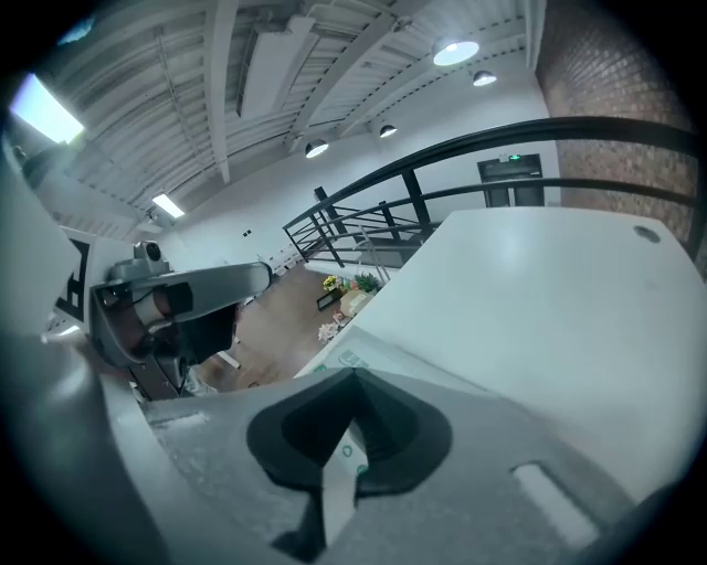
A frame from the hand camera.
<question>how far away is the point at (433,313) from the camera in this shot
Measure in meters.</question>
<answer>0.214</answer>
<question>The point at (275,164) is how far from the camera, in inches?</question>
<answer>140.8</answer>
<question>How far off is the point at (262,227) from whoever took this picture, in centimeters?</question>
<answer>377.8</answer>
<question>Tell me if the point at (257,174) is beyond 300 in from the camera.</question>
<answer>Nope</answer>
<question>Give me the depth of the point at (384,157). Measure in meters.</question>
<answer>5.512</answer>
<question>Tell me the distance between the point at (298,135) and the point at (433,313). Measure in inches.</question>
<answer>161.9</answer>
